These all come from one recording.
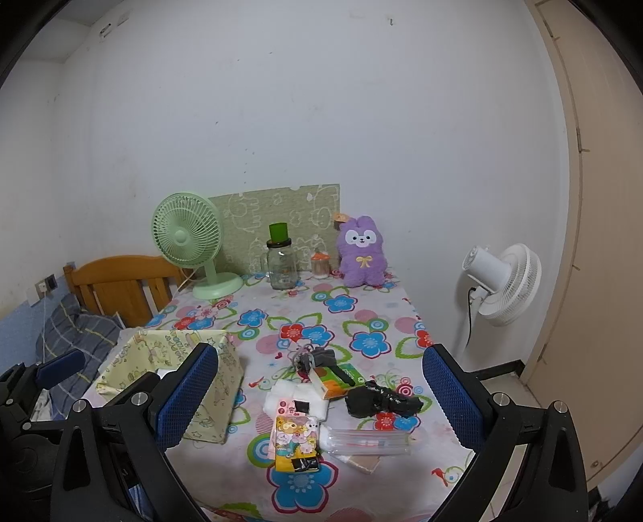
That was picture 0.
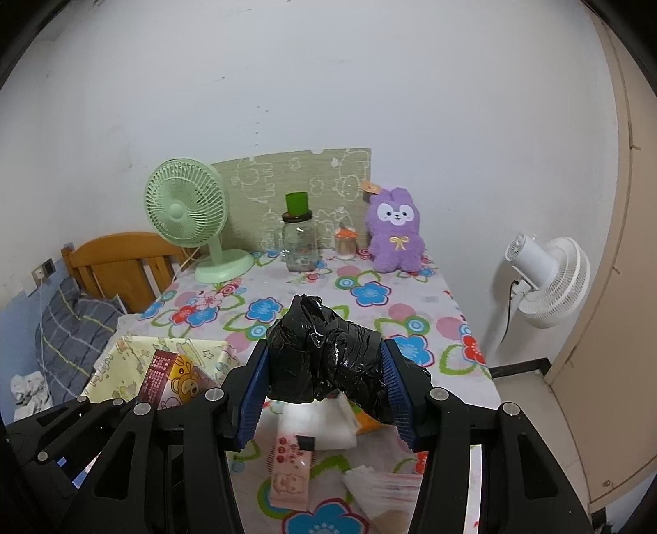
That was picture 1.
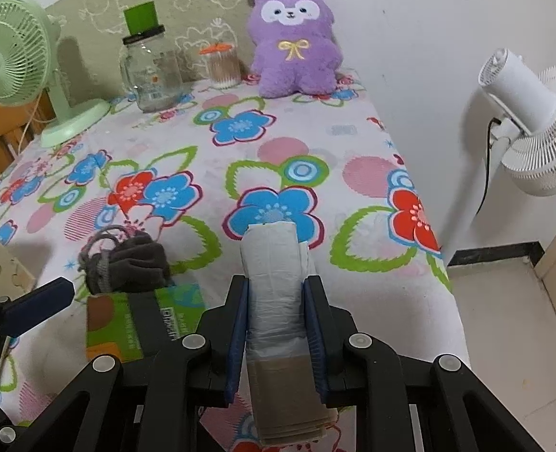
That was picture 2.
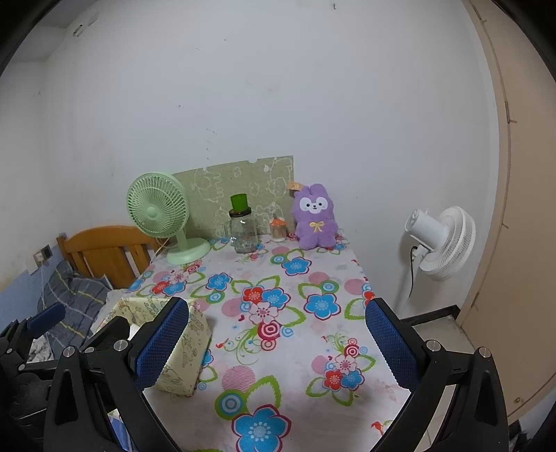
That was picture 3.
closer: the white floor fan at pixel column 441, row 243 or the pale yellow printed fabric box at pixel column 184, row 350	the pale yellow printed fabric box
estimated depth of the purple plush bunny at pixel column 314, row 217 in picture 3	659 millimeters
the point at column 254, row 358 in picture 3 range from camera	339 millimeters
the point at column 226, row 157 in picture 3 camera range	705 millimeters
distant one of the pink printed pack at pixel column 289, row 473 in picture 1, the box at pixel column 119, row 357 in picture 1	the box
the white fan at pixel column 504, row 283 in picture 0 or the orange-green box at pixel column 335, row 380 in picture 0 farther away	the white fan
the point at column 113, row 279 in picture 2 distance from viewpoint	163 millimeters
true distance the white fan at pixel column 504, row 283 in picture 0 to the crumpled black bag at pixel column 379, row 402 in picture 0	612 millimeters
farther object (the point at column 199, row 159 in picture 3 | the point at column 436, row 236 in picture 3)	the point at column 199, row 159 in picture 3
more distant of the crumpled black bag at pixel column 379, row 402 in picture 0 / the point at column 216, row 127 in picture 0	the point at column 216, row 127 in picture 0
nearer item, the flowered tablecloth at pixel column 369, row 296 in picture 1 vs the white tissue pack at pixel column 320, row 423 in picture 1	the white tissue pack
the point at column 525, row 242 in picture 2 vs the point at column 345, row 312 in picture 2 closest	the point at column 345, row 312 in picture 2
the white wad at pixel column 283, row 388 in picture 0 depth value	339 millimeters
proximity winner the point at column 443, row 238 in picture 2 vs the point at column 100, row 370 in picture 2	the point at column 100, row 370 in picture 2
